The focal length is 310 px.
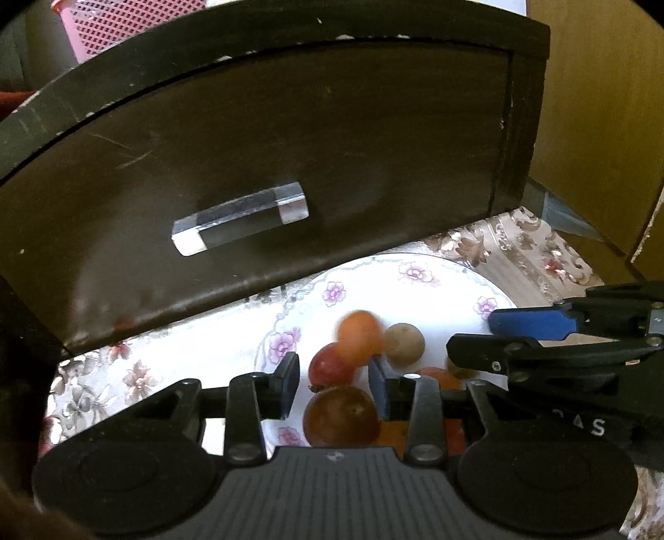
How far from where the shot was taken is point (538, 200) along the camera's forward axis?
680mm

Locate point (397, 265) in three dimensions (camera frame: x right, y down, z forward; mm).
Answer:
(47, -17, 224)

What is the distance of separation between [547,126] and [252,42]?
0.765m

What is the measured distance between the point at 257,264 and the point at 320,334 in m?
0.073

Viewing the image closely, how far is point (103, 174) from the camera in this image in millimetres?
141

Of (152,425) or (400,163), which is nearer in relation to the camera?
(152,425)

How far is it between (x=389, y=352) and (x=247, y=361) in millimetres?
102

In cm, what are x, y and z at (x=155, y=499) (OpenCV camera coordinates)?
(-3.2, 3.8, 3.8)

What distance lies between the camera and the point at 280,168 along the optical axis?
0.607 feet

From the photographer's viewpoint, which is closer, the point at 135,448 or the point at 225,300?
the point at 135,448

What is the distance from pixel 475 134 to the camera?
0.205 m

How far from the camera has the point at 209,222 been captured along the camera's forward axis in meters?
0.177

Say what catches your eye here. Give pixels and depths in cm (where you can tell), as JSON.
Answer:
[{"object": "dark wooden cabinet door", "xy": [291, 165], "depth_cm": 18.6}, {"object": "white floral plate", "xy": [415, 291], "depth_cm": 22.4}, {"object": "orange fruit", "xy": [359, 337], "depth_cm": 18.8}, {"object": "clear handle", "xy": [241, 219]}]

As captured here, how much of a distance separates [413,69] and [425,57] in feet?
0.041

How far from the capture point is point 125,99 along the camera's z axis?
0.117 m

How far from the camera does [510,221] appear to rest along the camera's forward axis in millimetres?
271

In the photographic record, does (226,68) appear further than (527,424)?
Yes

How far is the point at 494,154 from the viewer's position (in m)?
0.224
